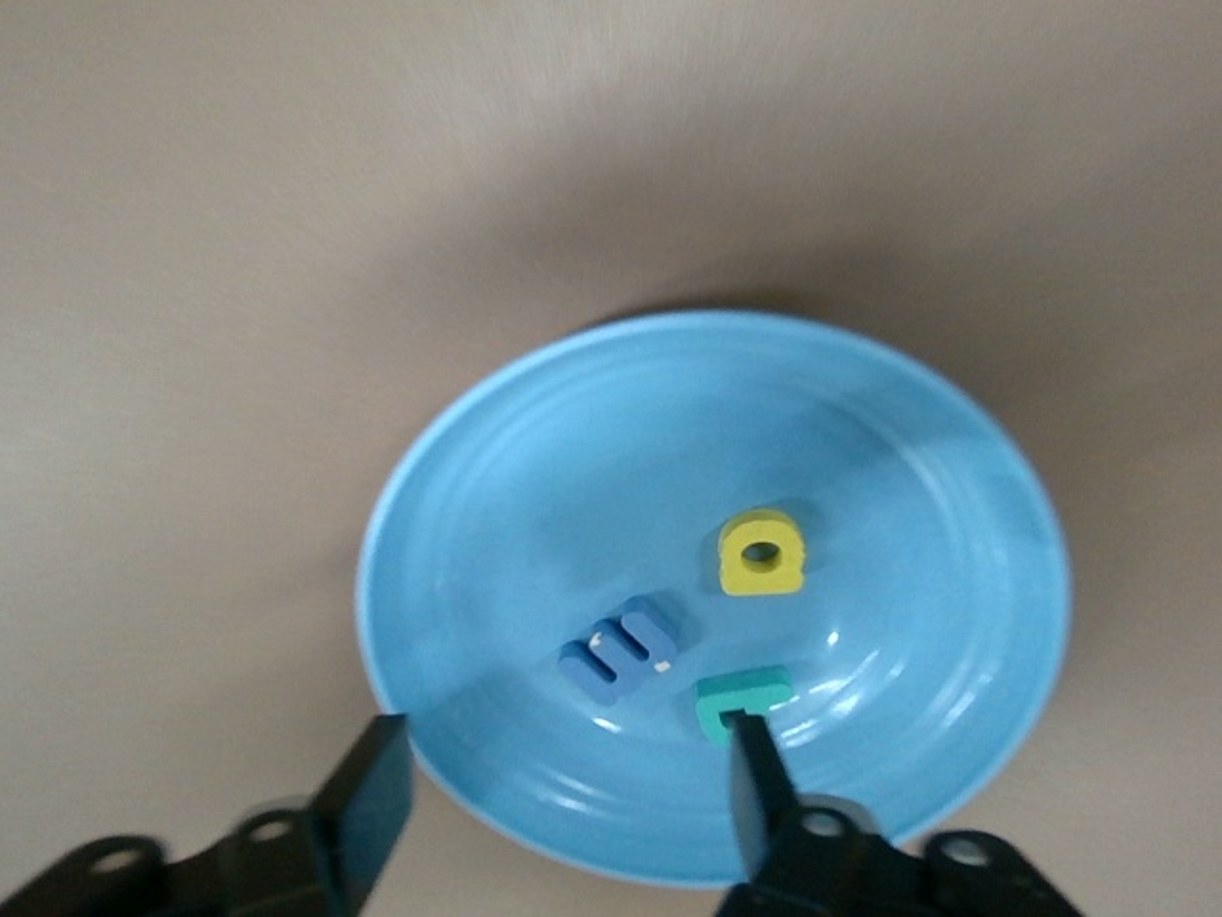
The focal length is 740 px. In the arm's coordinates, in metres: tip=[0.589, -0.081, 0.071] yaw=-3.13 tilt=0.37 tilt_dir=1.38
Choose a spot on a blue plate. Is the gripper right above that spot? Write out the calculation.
Blue plate: at (575, 488)
Spot straight below the gripper: (599, 571)
Error right in the picture: about -0.007 m
Error up in the picture: about 0.028 m
Picture right, in the arm's axes = (cos(yaw), sin(yaw)) = (cos(-3.13), sin(-3.13)) = (-1.000, -0.012)
Picture up, in the arm's axes = (-sin(yaw), cos(yaw)) = (0.012, -1.000)
Move = error right * picture right + error up * picture up = -0.007 * (-1.000, -0.012) + 0.028 * (0.012, -1.000) = (0.007, -0.028) m
Target = tip + move = (0.589, -0.081) + (0.007, -0.028) = (0.596, -0.109) m
Distance to move = sqrt(0.007^2 + (-0.028)^2) = 0.029 m
Lined up (within 0.02 m)? 0.029 >= 0.02, so no
